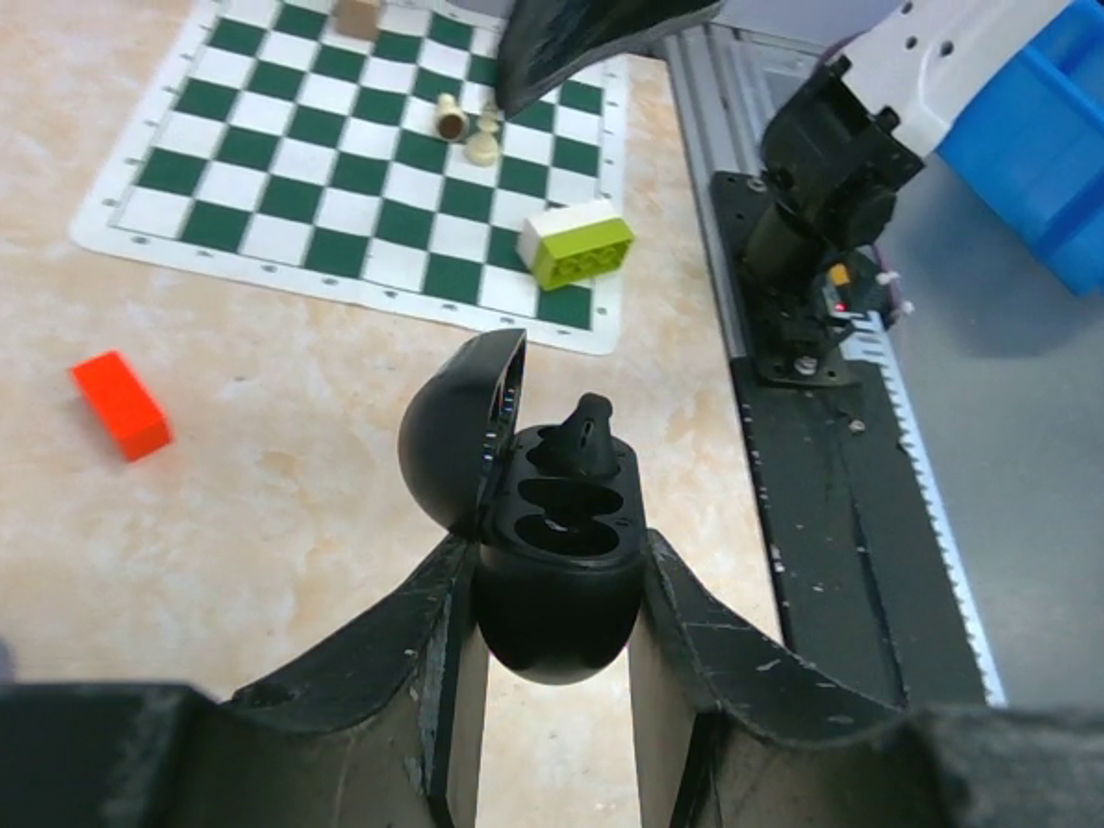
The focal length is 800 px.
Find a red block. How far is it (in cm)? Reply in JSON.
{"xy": [117, 398], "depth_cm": 39.5}
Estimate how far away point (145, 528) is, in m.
0.392
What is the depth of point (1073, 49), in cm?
71.7
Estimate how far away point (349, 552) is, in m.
0.411
